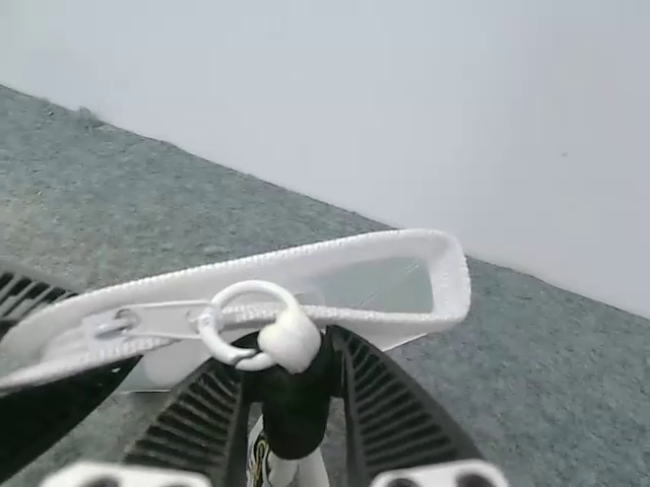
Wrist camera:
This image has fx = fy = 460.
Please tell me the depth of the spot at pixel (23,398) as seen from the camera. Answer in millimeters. 120
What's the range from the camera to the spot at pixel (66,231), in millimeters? 355
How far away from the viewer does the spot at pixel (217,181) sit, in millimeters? 446
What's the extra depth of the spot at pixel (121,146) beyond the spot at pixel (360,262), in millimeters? 326
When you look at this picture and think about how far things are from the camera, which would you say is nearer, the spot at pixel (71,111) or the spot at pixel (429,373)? spot at pixel (429,373)
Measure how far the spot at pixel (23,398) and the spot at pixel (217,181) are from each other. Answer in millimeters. 343
